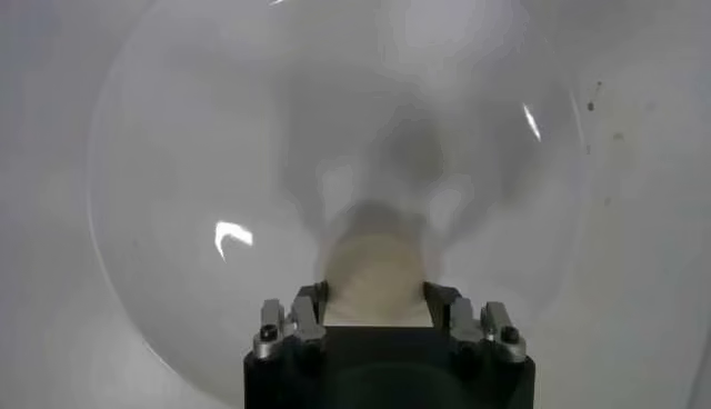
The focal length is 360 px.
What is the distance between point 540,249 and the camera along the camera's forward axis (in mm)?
270

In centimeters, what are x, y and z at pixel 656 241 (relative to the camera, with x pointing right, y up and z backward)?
(23.0, -2.8, -28.0)

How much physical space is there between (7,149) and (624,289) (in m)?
0.447

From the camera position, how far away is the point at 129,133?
223 mm

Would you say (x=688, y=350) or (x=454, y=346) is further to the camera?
(x=688, y=350)

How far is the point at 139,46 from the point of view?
0.214 meters

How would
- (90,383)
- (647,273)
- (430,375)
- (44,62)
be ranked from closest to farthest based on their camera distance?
(430,375) → (44,62) → (90,383) → (647,273)

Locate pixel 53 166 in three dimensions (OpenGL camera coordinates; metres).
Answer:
(-0.198, 0.026, -0.233)

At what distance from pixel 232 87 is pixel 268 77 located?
0.92 inches

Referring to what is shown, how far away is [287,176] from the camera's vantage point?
0.244 m

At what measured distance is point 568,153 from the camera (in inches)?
10.25

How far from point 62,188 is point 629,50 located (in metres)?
0.401

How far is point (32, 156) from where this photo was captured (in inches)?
9.10

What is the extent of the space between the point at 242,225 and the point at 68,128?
0.413ft

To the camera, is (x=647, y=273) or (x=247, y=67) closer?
(x=247, y=67)

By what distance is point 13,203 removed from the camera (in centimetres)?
23.4

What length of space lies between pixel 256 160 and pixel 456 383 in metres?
0.178

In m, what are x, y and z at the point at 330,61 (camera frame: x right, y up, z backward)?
(-0.019, 0.094, -0.237)

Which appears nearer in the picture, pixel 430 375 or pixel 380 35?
pixel 430 375

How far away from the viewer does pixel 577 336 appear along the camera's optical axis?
28.3cm

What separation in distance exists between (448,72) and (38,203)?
28.4cm

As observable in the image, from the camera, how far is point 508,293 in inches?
10.72

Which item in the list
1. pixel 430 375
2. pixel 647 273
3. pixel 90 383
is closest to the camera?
pixel 430 375
